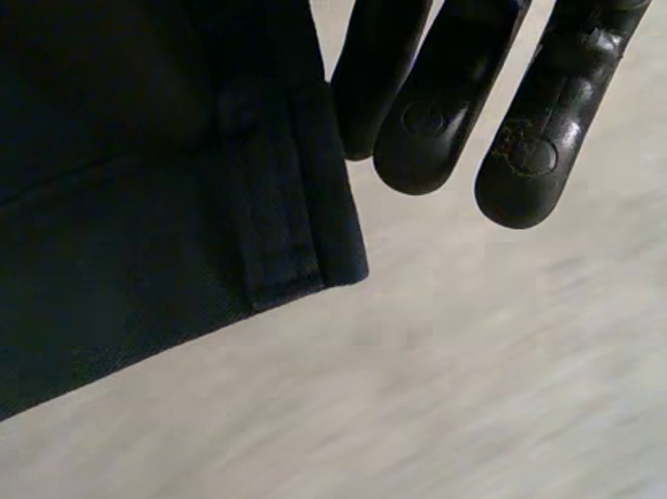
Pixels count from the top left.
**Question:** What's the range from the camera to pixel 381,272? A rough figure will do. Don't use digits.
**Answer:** Sixty centimetres

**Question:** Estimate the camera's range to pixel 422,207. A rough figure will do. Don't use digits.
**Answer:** Sixty-two centimetres

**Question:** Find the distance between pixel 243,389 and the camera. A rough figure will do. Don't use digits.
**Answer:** Fifty-four centimetres

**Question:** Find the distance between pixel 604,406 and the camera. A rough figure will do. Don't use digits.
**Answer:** Sixty-nine centimetres

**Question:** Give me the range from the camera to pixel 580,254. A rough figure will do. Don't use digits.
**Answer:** Sixty-nine centimetres

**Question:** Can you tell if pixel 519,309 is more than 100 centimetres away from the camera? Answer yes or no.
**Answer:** No

